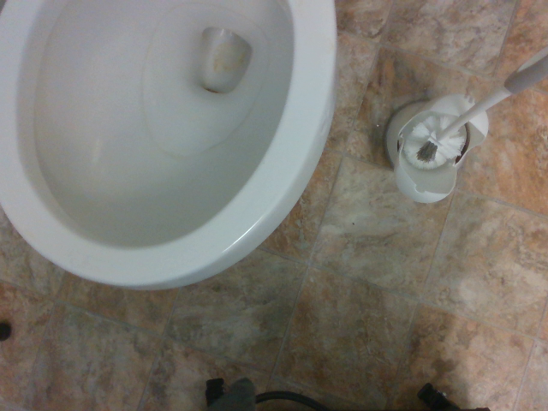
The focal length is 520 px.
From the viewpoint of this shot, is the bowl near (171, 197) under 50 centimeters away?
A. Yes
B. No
B

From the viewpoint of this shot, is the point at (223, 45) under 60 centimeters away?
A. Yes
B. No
B

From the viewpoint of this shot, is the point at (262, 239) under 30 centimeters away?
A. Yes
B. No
B

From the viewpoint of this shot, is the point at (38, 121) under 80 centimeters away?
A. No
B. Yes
B

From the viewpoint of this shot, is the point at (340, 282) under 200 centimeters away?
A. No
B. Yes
B

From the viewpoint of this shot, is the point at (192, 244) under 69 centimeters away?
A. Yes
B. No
A

